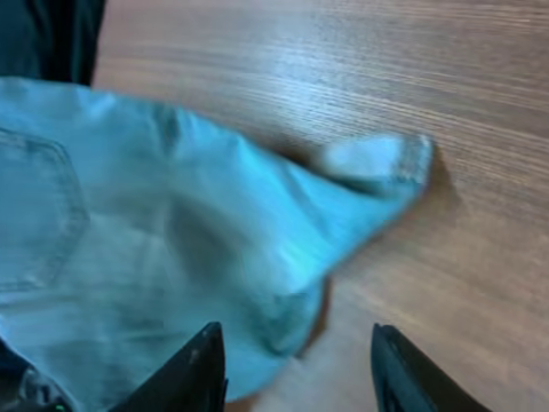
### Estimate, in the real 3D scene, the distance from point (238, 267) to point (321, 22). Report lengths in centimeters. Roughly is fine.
21 centimetres

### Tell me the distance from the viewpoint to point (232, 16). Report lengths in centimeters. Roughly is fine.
33 centimetres

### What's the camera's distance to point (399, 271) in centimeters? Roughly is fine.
26 centimetres

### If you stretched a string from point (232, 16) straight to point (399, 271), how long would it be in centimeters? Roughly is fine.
26 centimetres

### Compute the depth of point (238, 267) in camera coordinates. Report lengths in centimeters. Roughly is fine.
32 centimetres

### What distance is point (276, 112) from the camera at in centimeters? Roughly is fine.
31 centimetres

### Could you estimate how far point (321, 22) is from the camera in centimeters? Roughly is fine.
28 centimetres

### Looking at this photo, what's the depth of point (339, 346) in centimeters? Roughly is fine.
30 centimetres

